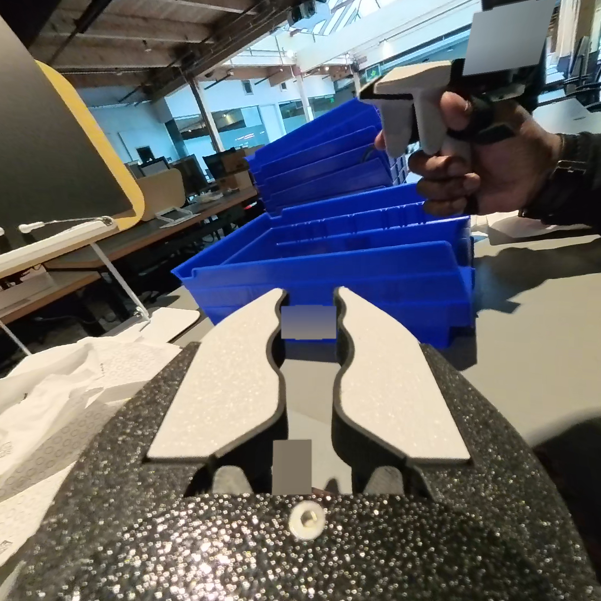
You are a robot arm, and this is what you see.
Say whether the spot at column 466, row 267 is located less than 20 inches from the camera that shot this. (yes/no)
Yes
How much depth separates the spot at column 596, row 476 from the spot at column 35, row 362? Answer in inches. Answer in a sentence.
Subtracting the depth of the spot at column 596, row 476 from that of the spot at column 35, row 362 gives 7.5 inches.
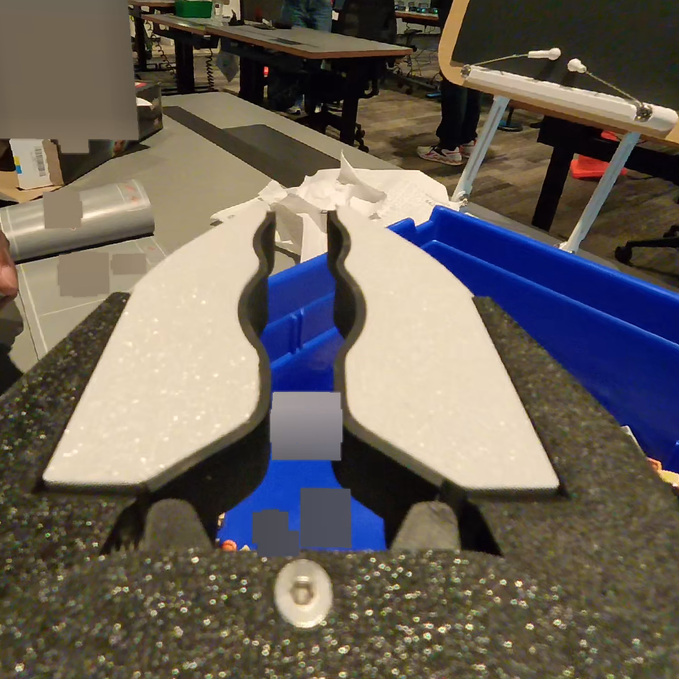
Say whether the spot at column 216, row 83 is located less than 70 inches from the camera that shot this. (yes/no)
No
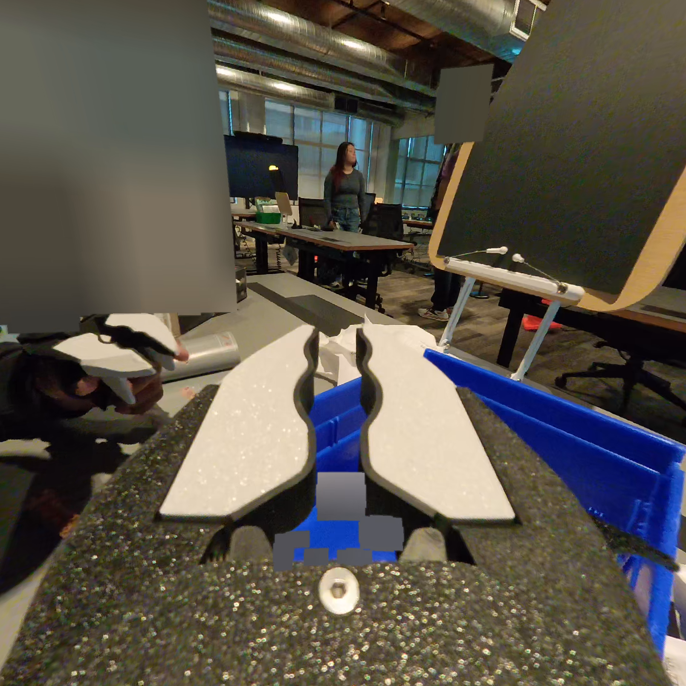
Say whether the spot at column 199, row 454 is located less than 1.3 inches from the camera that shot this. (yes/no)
No
